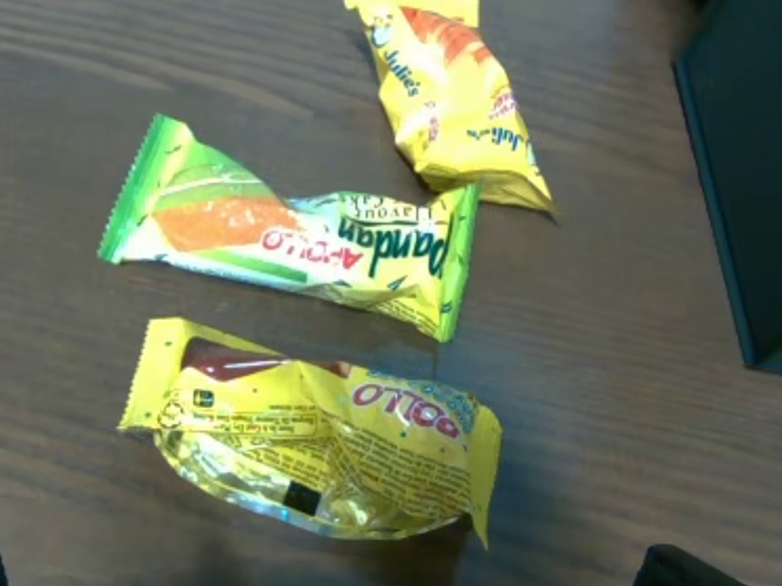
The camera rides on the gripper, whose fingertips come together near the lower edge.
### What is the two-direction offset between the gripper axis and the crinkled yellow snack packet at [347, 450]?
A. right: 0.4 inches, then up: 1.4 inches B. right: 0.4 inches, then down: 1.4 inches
B

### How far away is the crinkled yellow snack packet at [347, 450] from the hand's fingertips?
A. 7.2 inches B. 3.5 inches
B

